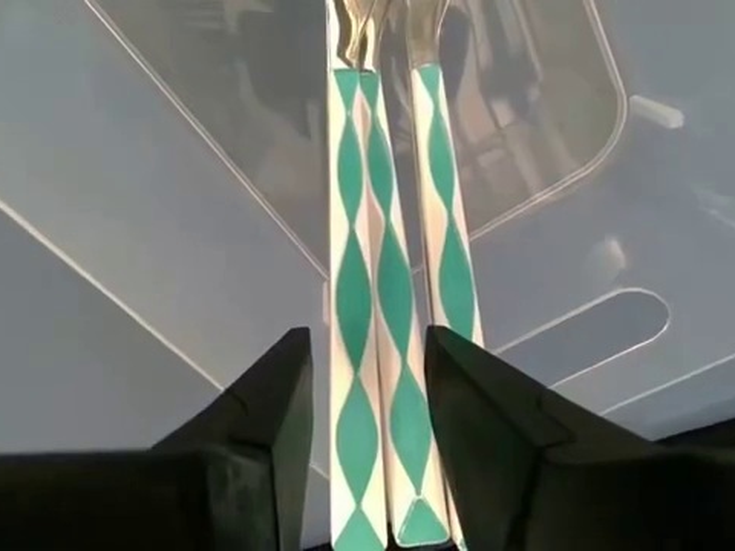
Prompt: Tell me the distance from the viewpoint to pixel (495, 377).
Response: 8.3 cm

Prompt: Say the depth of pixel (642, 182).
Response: 18.7 cm

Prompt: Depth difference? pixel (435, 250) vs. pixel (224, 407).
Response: 4.8 cm

